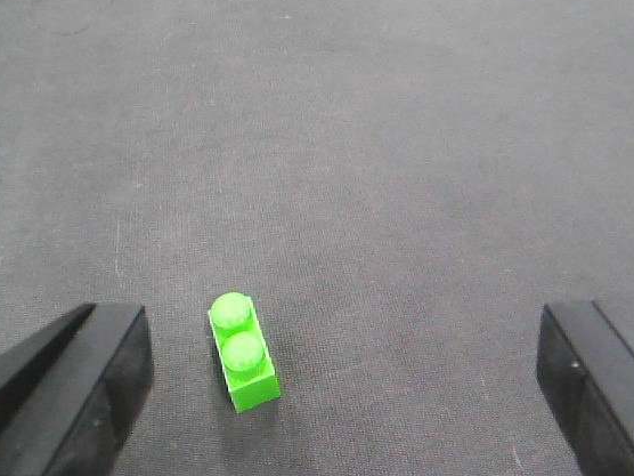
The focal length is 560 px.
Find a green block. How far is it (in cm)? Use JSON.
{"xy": [250, 372], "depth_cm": 36.0}
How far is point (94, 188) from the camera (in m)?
0.527
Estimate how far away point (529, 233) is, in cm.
49.1
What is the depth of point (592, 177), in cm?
53.5
